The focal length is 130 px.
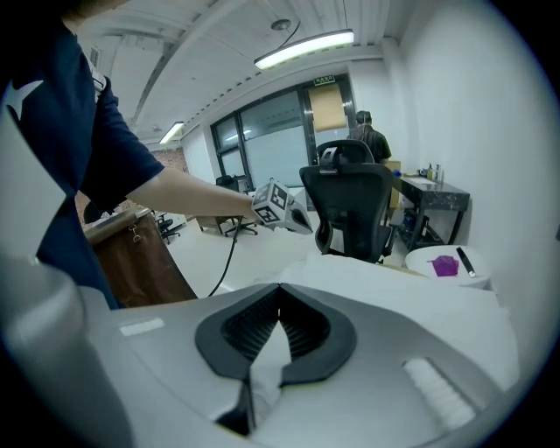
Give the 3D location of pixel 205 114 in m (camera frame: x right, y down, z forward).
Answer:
(-1.887, -2.589, 2.496)

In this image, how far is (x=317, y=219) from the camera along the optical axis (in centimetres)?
246.1

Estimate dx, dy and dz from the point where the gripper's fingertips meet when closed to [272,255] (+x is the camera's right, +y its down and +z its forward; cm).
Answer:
(-11.1, 44.6, 161.5)

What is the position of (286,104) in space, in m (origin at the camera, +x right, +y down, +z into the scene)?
(0.103, -2.282, 2.159)

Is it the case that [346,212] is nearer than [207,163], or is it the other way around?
[346,212]

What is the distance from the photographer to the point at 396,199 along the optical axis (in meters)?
1.424

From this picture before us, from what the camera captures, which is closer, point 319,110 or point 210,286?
point 210,286

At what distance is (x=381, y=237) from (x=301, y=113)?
252.6cm

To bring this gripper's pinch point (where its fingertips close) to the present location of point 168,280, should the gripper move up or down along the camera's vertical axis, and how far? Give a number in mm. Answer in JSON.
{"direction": "down", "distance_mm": 224}

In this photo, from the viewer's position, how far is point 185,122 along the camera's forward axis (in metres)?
2.702

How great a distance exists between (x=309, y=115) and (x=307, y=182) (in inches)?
86.25

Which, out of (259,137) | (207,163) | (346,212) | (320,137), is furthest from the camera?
(207,163)

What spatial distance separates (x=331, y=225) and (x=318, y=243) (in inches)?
10.36

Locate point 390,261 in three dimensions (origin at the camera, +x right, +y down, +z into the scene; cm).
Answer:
(112.6, 44.0, 110.0)

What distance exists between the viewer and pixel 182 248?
7.419ft

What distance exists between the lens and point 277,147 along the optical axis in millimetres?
2636

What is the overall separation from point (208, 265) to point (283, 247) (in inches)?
44.53

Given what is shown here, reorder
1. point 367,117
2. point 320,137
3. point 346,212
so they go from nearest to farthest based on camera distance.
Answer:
point 346,212 < point 367,117 < point 320,137

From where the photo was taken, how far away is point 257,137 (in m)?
2.723

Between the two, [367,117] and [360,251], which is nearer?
[360,251]

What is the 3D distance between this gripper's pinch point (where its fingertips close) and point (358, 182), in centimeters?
59.9

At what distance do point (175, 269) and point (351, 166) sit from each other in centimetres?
91.0

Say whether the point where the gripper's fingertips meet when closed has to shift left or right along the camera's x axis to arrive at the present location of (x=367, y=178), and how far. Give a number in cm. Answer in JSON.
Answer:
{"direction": "right", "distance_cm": 37.0}

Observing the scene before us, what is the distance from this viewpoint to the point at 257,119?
2535 millimetres

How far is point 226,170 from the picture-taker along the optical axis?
11.401 feet

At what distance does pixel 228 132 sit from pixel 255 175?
1385mm

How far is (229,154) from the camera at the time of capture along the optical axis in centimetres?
320.8
